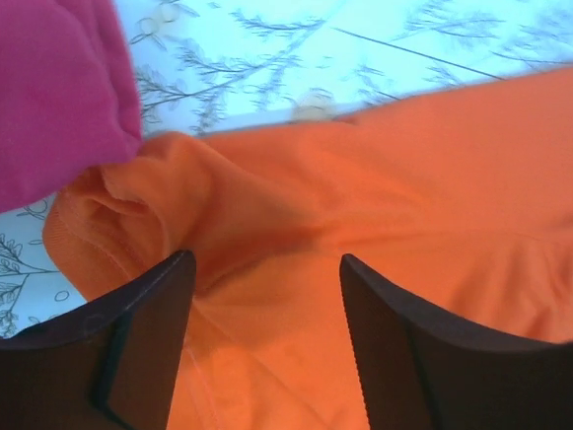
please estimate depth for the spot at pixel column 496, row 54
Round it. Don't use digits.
Eighteen centimetres

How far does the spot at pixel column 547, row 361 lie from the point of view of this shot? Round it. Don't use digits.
Four centimetres

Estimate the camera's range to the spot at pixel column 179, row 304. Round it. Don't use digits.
Thirteen centimetres

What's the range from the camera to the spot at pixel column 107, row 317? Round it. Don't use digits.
Eight centimetres

